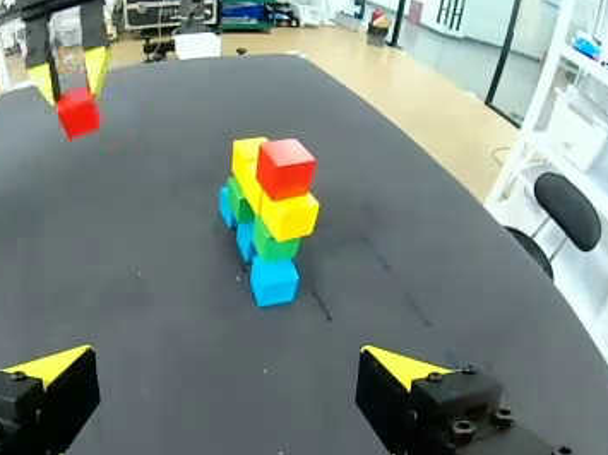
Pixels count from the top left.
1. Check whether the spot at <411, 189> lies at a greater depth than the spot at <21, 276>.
yep
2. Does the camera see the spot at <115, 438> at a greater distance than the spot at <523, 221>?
nope
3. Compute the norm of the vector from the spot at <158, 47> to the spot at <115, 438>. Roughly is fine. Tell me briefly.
The straight-line distance between the spot at <158, 47> and the spot at <115, 438> is 114 inches.
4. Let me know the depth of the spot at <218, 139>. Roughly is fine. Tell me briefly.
Seen from the camera, the spot at <218, 139> lies at a depth of 18 inches.
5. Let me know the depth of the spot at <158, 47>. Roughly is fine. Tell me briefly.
The distance between the lens and the spot at <158, 47> is 95 inches.
